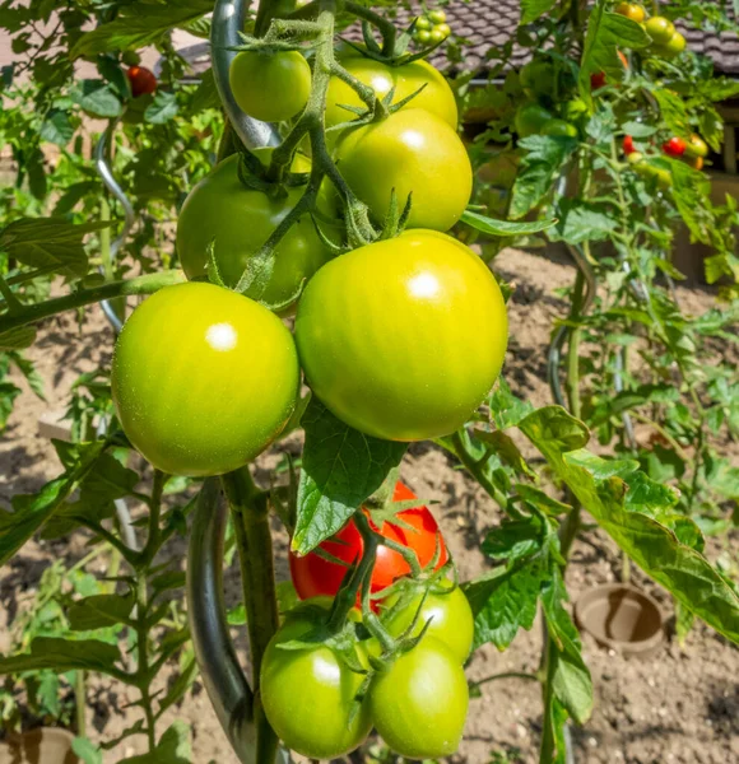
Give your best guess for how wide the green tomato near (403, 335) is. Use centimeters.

Looks like 6.6 cm.

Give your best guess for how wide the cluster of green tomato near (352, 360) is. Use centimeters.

Looks like 12.3 cm.

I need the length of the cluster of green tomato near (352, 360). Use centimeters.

Roughly 21.8 cm.

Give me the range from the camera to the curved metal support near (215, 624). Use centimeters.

49.5 cm, roughly.

